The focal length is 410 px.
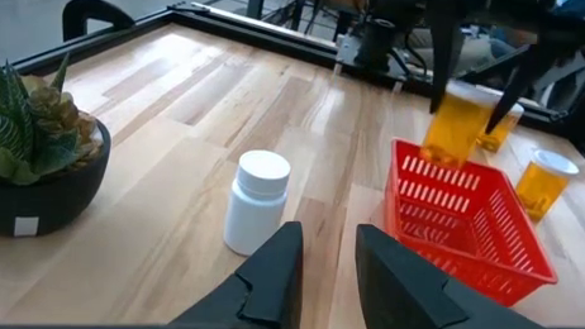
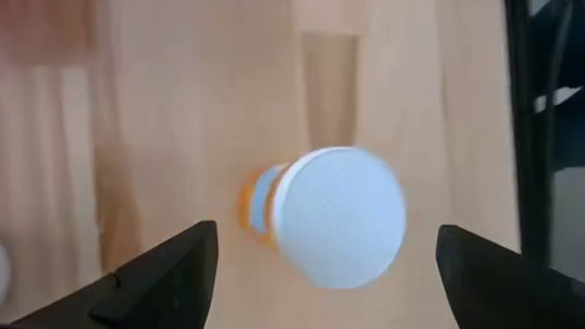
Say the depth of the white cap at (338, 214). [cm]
about 13.2 centimetres

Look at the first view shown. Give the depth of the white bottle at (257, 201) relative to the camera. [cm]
about 27.3 centimetres

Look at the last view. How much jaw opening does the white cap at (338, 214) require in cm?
about 4.5 centimetres

